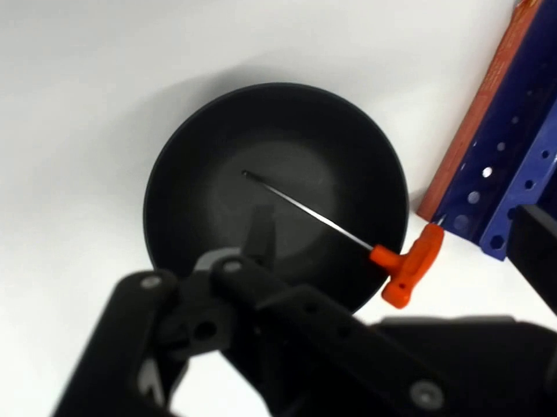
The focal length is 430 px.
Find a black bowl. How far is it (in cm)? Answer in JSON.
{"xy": [274, 119], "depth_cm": 33.7}
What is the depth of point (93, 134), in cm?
34.0
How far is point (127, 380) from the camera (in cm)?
7.4
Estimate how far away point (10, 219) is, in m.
0.342
